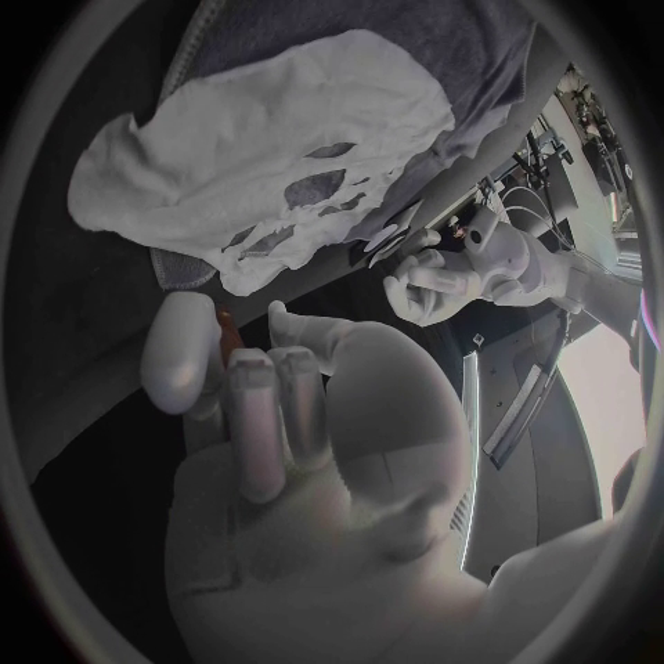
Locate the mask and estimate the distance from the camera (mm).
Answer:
[275,152], 76 mm

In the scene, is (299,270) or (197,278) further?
(299,270)

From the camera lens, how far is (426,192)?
0.937 ft

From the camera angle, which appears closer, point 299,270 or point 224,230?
point 224,230

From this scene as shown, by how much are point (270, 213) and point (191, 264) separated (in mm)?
59

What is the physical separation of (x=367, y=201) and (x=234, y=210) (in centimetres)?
15.6

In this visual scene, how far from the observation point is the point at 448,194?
1.226 ft

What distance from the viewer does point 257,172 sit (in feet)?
0.258

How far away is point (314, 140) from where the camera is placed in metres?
0.083

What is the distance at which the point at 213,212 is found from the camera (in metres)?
0.077

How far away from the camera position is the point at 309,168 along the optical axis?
0.101 meters

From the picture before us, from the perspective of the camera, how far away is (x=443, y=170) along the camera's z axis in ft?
0.748

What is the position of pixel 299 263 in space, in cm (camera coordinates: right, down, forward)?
(-3.4, -6.8, 22.8)

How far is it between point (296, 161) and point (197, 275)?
89 mm

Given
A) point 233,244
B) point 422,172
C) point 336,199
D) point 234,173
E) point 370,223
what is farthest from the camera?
point 370,223

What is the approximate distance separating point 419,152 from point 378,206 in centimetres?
8.1

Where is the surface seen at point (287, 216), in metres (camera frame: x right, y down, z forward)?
(-0.030, -0.069, 0.128)

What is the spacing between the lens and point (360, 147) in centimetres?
10.7
